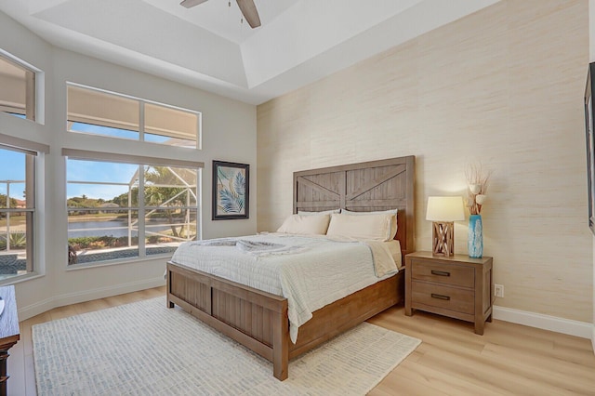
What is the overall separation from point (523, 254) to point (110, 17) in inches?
199

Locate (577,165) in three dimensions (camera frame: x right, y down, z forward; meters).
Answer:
(2.44, -0.29, 2.61)

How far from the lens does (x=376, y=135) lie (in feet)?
13.4

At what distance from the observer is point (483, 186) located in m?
3.09

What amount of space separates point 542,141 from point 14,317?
13.8ft

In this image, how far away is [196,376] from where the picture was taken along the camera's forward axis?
6.81ft

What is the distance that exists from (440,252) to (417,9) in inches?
100.0

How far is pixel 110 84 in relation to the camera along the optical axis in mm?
4109

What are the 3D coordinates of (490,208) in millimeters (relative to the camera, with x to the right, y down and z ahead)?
(1981, 110, 3082)

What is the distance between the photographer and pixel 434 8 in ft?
10.2

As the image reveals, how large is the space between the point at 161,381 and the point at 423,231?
302 centimetres

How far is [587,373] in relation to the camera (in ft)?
6.71

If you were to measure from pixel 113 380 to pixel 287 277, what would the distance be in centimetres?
136

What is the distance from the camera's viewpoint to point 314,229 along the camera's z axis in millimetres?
4117

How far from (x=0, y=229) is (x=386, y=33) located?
4.74 meters

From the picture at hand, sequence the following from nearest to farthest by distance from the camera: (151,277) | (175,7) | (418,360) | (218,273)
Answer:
(418,360) < (218,273) < (175,7) < (151,277)

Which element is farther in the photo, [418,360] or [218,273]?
[218,273]

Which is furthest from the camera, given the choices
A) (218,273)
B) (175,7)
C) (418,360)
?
(175,7)

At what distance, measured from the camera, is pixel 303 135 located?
505cm

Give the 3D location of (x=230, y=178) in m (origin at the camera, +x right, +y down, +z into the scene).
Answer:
(-1.23, -0.36, 5.48)

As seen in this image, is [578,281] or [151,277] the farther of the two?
[151,277]

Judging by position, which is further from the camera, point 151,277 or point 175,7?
point 151,277

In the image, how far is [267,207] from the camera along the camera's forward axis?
571 cm
